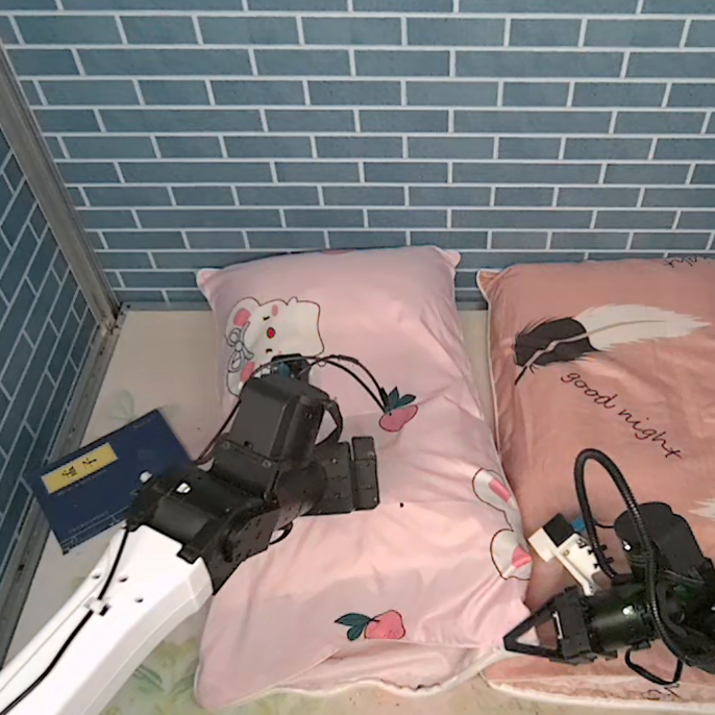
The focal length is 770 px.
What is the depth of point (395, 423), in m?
0.95
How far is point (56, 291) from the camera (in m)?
1.14
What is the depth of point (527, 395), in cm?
104.7
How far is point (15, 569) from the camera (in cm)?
99.9
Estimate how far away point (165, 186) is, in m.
1.10
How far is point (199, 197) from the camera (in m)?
1.11
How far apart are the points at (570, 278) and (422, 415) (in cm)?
37.3
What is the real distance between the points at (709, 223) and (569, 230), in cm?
20.7
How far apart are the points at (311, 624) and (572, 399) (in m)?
0.44
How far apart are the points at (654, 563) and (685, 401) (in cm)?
39.0
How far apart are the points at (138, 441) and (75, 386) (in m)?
0.21
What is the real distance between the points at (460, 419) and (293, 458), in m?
0.42
